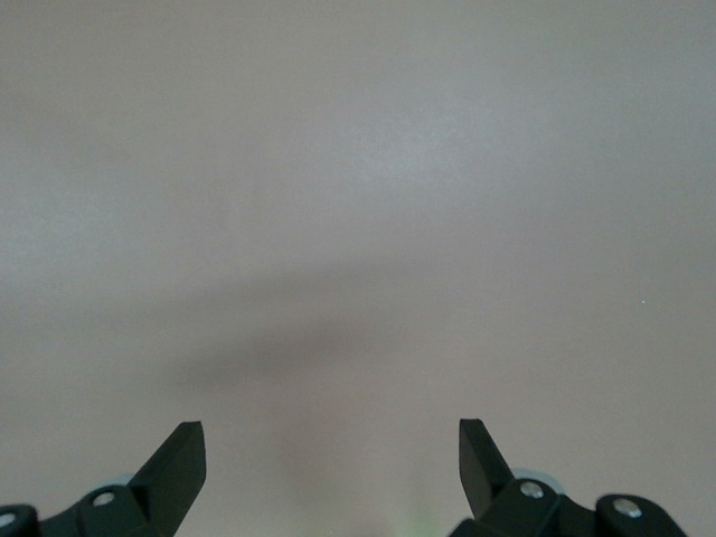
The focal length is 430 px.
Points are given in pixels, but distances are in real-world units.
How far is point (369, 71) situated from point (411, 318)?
34.6 centimetres

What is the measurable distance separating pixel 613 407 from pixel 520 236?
0.992ft

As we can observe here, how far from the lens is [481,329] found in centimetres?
63.2

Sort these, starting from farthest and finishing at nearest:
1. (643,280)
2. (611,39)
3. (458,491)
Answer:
1. (458,491)
2. (643,280)
3. (611,39)

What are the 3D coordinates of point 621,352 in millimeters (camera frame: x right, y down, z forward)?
(386, 123, 636)

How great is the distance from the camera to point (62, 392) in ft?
2.145

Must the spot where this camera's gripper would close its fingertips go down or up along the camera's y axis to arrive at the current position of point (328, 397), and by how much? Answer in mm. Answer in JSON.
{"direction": "down", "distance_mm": 133}

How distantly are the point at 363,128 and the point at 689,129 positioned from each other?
0.445 metres

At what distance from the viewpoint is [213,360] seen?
644 mm

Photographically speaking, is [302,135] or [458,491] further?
[458,491]

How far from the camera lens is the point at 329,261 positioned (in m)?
0.619

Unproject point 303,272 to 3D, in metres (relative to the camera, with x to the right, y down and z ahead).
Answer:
(-0.082, 0.003, 0.622)

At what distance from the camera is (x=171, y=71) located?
0.579 metres

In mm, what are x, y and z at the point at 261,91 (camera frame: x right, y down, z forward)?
(-135, -242, 582)

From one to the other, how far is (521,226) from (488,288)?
9.8cm

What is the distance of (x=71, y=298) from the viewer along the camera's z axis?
630mm

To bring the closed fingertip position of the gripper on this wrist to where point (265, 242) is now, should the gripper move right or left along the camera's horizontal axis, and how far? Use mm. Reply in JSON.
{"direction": "left", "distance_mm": 124}

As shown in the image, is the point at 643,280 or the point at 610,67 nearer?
the point at 610,67

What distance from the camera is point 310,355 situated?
0.642m

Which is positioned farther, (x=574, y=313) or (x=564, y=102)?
(x=574, y=313)

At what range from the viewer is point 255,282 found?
0.625 metres

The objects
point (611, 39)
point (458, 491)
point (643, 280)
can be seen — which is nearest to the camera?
point (611, 39)

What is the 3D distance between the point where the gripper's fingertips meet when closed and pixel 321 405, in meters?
0.514

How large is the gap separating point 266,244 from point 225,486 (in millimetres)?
390

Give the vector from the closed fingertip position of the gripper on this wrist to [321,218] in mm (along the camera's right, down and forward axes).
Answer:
(-44, -132, 446)

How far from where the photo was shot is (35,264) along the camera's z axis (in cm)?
62.2

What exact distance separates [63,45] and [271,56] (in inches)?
11.01
